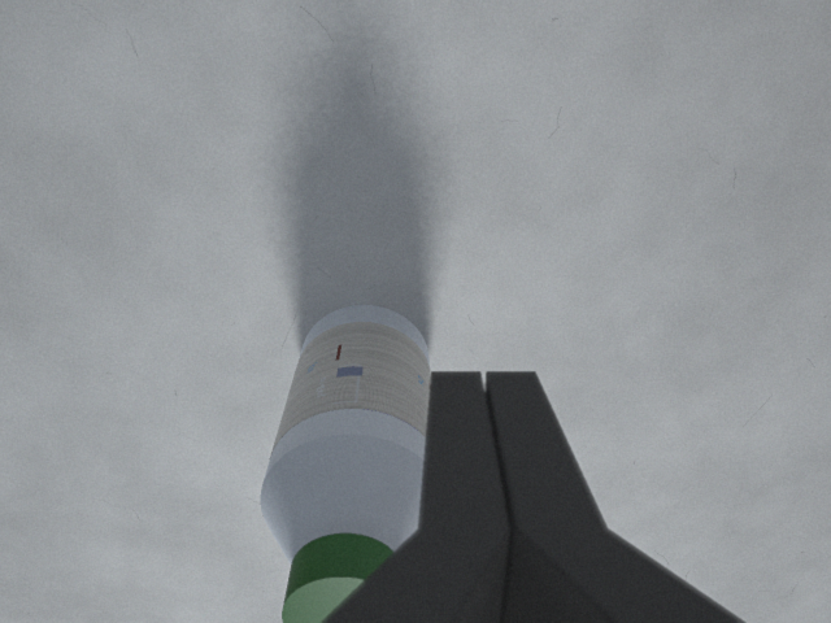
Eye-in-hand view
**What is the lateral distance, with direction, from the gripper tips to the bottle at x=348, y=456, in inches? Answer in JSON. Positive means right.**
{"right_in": -1.1}

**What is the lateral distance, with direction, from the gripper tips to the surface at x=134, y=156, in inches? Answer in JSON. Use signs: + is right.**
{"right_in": -4.4}

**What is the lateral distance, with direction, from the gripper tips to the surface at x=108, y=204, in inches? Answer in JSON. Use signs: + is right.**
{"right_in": -4.9}

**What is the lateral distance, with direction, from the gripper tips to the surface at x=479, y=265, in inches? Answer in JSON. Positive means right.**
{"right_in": 0.6}

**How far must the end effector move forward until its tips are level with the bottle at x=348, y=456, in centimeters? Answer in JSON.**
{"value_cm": 5.1}

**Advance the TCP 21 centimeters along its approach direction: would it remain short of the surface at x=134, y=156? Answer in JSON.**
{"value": false}

